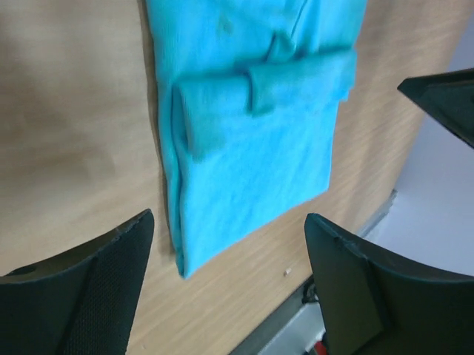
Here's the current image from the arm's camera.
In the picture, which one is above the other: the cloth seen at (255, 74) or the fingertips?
The cloth seen at (255, 74).
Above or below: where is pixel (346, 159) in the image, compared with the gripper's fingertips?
Above.
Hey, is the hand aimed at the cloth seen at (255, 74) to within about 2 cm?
No.
